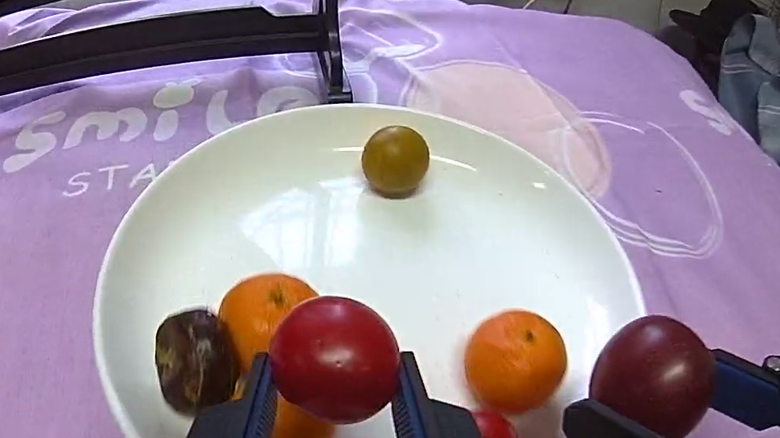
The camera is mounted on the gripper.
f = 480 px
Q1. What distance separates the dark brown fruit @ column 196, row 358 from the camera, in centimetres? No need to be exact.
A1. Around 17 centimetres

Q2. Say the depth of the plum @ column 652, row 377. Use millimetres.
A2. Around 104 millimetres

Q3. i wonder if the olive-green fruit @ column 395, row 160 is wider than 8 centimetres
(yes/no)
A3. No

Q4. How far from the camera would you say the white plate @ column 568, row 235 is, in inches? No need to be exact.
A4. Around 10 inches

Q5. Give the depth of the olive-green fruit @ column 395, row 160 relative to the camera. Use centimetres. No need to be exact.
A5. Around 26 centimetres

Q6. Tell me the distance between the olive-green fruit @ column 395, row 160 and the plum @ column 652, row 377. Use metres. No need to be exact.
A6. Around 0.19 metres

